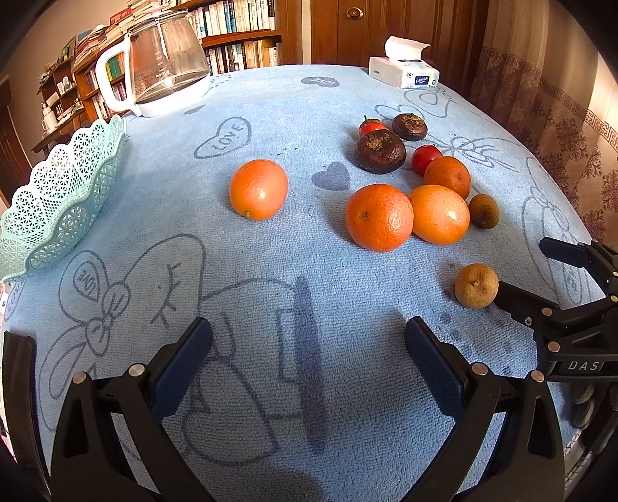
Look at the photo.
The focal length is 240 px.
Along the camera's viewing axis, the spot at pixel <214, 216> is 15.5 centimeters out.
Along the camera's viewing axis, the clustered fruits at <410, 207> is 11.9 centimeters out.
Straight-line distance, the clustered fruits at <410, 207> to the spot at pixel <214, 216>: 12.5 centimeters.
